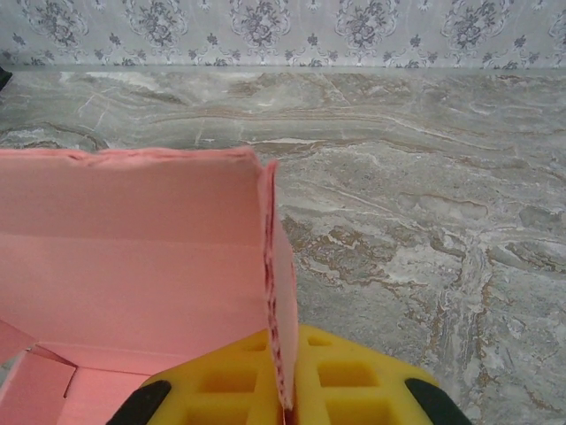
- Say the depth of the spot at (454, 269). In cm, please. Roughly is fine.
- 24 cm.
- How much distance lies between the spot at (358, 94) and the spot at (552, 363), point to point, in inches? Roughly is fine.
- 11 in.
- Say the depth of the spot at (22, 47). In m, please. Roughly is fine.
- 0.41 m.
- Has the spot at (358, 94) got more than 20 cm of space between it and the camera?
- Yes.
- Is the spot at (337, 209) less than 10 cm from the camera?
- No.
